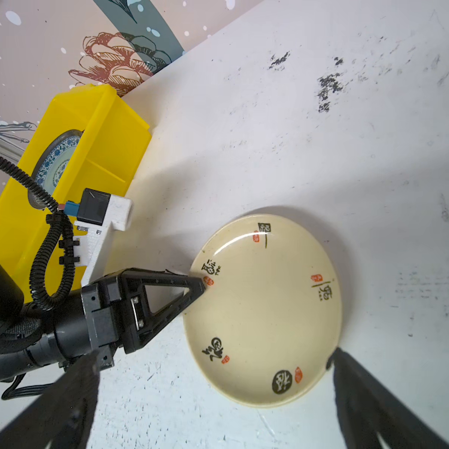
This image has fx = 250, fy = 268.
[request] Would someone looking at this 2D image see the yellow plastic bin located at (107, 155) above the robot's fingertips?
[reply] Yes.
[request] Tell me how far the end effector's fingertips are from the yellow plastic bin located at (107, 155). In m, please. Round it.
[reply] 0.36m.
